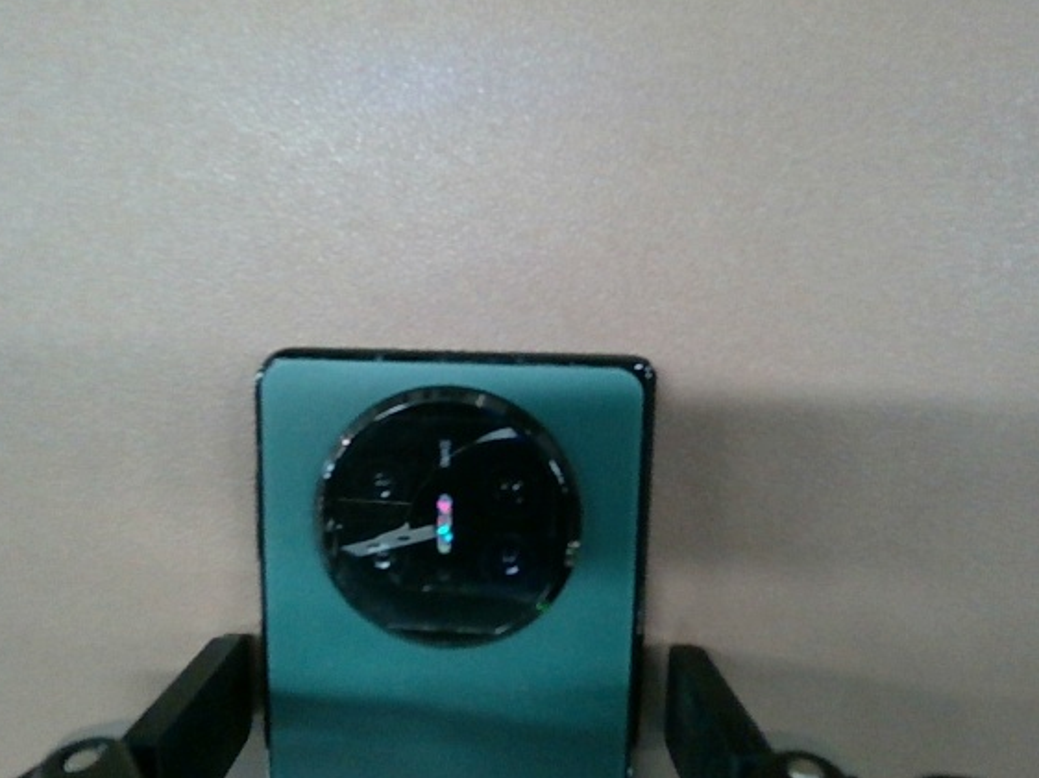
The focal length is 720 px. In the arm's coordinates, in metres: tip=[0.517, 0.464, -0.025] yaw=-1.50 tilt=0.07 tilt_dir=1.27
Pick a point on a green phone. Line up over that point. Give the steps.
Green phone: at (448, 601)
Spot straight below the gripper: (464, 660)
Offset right in the image: about 0.002 m
Offset up in the image: about 0.028 m
Image right, in the arm's axes = (cos(yaw), sin(yaw)) = (cos(-1.50), sin(-1.50)) = (0.071, -0.997)
Image up, in the arm's axes = (-sin(yaw), cos(yaw)) = (0.997, 0.071)
Move = offset right * image right + offset up * image up = 0.002 * (0.071, -0.997) + 0.028 * (0.997, 0.071) = (0.028, 0.000) m
New position = tip + move = (0.517, 0.464) + (0.028, 0.000) = (0.545, 0.464) m
Length of the move = sqrt(0.028^2 + 0.000^2) = 0.028 m
Lined up to begin with (within 0.02 m)? 0.028 >= 0.02, so no
